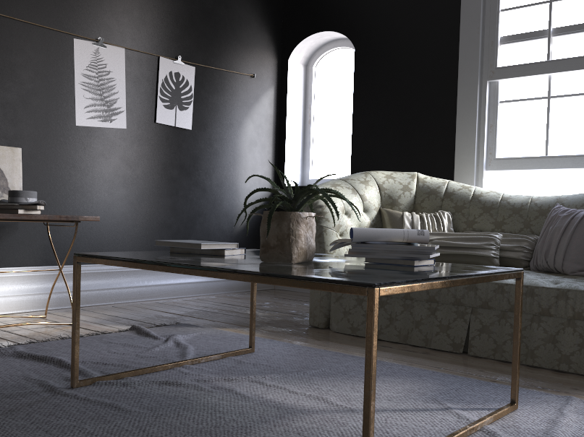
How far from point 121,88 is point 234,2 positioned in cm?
163

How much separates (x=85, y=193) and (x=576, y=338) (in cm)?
361

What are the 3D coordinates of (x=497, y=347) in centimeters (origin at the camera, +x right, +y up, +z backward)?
(112, -71, -349)

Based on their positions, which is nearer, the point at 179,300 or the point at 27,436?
the point at 27,436

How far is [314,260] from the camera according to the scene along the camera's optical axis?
2.62 metres

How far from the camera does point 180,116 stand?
225 inches

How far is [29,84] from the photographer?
15.2 feet

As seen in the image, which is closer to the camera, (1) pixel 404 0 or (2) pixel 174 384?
(2) pixel 174 384

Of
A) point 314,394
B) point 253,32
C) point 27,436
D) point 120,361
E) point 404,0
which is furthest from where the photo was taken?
point 253,32

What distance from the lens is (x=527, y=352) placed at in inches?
133

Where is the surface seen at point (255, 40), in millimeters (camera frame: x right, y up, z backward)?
(-368, 1779, -6452)

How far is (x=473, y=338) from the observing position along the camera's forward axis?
3576mm

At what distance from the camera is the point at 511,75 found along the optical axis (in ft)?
16.7

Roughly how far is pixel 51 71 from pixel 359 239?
130 inches

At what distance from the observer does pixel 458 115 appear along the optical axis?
5.34m

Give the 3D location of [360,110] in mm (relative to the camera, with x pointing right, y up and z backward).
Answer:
(651, 1027, -6127)

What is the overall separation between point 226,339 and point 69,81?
8.02ft

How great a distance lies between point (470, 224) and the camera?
4.63 metres

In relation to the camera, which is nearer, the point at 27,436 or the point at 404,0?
the point at 27,436

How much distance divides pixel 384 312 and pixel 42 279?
8.32 feet

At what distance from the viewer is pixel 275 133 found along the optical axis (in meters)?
6.72

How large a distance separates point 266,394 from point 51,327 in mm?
1993

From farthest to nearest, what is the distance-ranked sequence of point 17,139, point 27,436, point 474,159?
point 474,159
point 17,139
point 27,436
